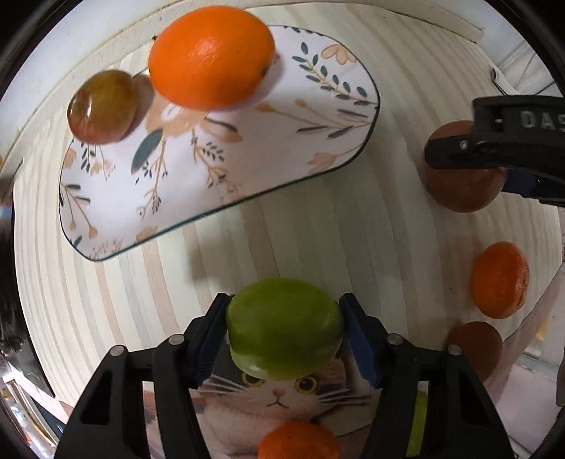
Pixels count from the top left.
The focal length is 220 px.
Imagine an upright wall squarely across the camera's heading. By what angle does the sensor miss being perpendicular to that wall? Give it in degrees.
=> Roughly 5°
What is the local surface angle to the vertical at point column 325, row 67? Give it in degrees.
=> Roughly 58°
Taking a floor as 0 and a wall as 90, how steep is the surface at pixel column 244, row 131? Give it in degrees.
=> Roughly 1°
